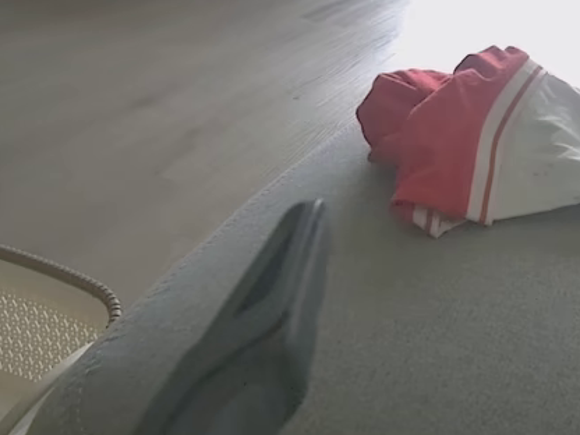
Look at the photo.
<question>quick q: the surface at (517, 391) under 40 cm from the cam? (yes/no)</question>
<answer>Yes.</answer>
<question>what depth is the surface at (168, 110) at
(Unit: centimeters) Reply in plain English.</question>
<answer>Approximately 146.0 cm.</answer>
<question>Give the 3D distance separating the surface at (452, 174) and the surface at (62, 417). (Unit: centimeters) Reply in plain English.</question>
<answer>My estimate is 22.5 cm.</answer>
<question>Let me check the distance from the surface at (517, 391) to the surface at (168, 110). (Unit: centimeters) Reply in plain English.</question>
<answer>About 125.6 cm apart.</answer>
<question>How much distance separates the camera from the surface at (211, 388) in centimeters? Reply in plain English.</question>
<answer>About 7.9 cm.</answer>
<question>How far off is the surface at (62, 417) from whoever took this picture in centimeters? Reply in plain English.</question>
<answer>It's 34.0 cm away.</answer>
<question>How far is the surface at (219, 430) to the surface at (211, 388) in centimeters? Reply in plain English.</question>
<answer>Best guess: 0.5 cm.</answer>
